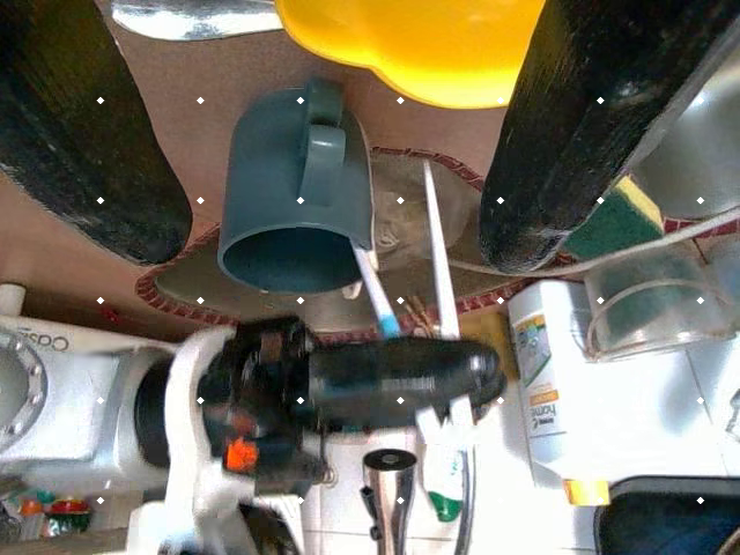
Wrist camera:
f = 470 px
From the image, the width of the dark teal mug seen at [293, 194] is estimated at seven centimetres.
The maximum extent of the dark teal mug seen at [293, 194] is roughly eleven centimetres.
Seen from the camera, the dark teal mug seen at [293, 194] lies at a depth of twenty-one centimetres.
